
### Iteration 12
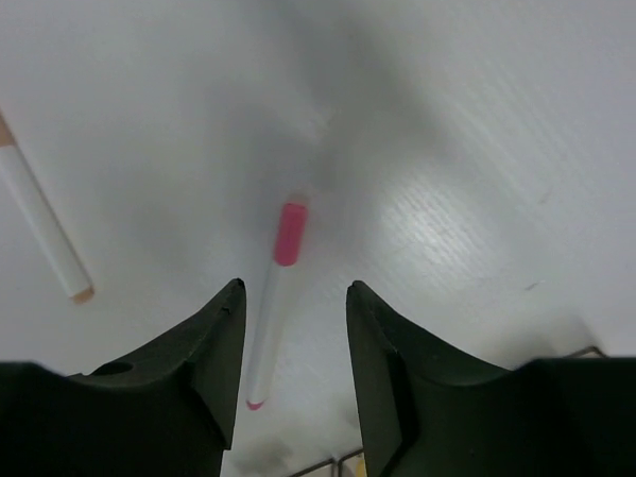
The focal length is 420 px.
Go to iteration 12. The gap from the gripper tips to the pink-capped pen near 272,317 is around 9 cm.

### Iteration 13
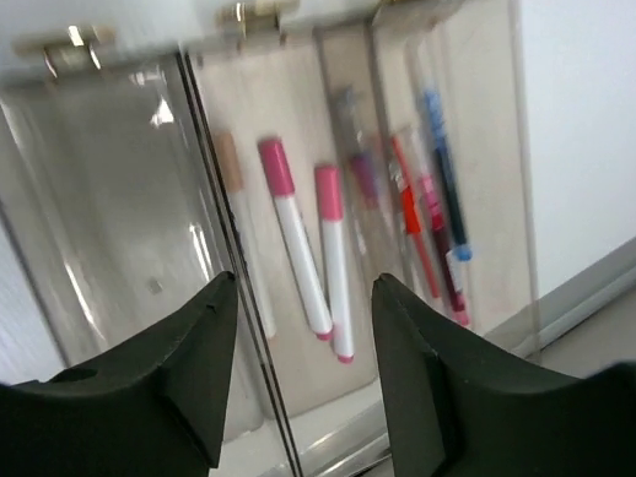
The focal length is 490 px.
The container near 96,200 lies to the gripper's left.
